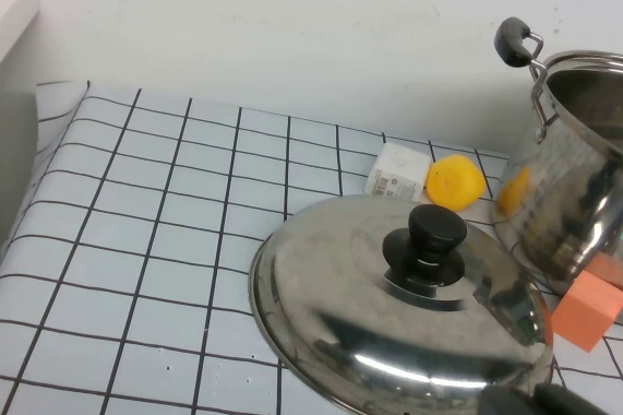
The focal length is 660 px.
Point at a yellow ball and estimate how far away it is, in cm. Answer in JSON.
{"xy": [456, 185], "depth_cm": 60.2}
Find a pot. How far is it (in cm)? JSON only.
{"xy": [559, 209], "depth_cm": 52.6}
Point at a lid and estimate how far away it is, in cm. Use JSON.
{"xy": [388, 303], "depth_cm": 42.3}
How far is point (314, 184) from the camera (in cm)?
61.6
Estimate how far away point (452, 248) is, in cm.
43.6
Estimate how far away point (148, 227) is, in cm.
51.8
